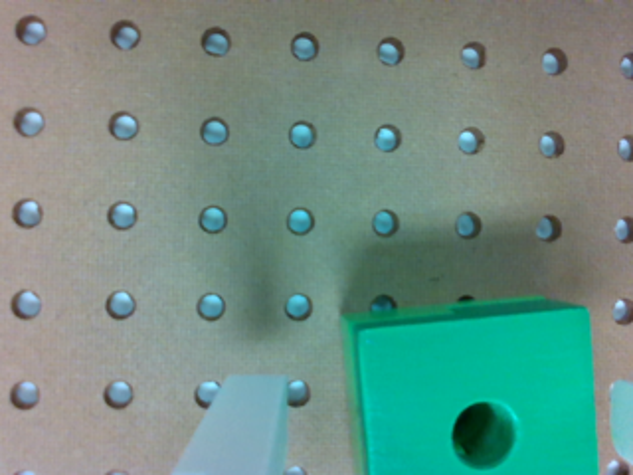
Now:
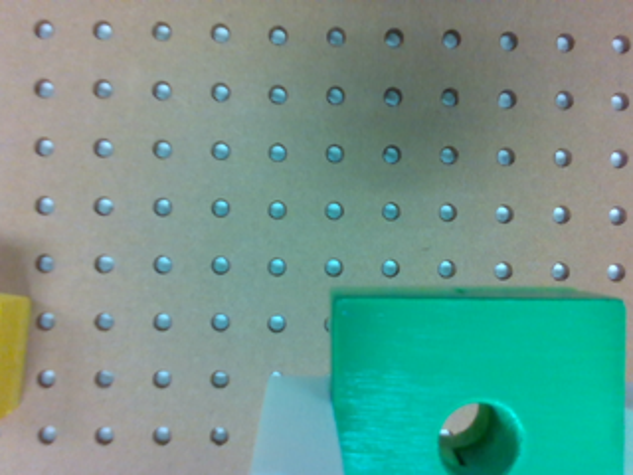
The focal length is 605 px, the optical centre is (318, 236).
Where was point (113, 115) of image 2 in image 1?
out of view
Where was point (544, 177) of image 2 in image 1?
[605, 174]
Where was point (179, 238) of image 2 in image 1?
[53, 263]
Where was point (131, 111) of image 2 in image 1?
out of view
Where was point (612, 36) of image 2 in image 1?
out of view
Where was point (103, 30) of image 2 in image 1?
out of view
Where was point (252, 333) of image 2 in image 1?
[171, 410]
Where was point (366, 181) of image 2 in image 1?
[349, 176]
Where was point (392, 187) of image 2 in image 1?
[387, 186]
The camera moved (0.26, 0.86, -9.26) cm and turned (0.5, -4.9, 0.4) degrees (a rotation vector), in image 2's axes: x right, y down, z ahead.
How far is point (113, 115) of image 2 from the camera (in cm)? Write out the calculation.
In image 1: out of view, so can't triangulate
Depth by eye ~ 26.6 cm
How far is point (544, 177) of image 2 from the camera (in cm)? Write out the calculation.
In image 1: (605, 174)
Lens distortion: small
Corrected for the turn = (605, 174) rotated by (-0.5, 4.9, -0.4) degrees = (670, 174)
Parallax in x = 670 - 544 = 126 px
Pixels from centre = 670 - 318 = 352 px
Depth = (focal length * move right - pixels from centre * move ahead) / parallax = (605 * 0.26 - 352 * (-9.26)) / 126 = (157.3 - (-3259.52)) / 126 = 3416.82 / 126 = 27.1 cm
